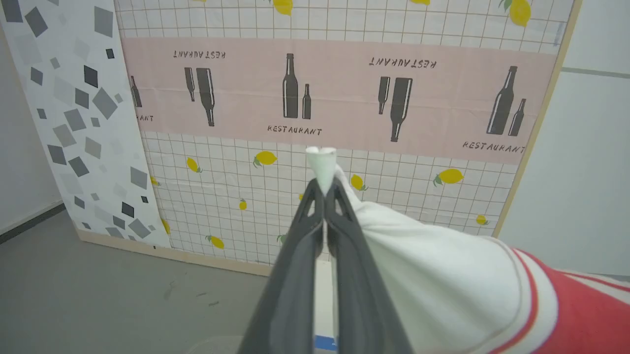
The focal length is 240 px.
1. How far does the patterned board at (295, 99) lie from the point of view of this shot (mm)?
716 millimeters
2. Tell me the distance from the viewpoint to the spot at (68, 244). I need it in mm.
1158 millimeters
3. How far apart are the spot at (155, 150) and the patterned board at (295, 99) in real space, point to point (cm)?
56.3 centimeters
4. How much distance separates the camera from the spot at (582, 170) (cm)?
84.2 centimeters
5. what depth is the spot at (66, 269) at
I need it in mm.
1016 millimeters
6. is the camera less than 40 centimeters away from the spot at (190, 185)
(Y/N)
N
